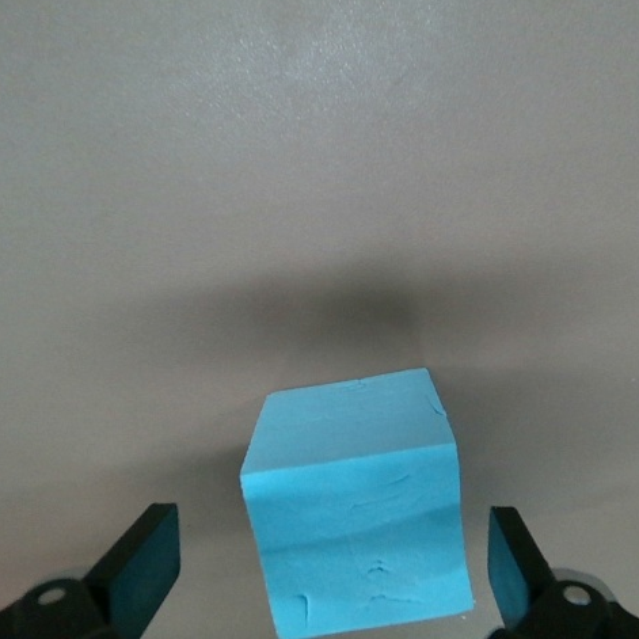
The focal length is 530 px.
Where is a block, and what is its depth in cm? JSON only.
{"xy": [352, 489], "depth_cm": 14.8}
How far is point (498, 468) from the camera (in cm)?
21.4
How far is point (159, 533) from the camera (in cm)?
13.7
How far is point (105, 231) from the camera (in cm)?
18.4
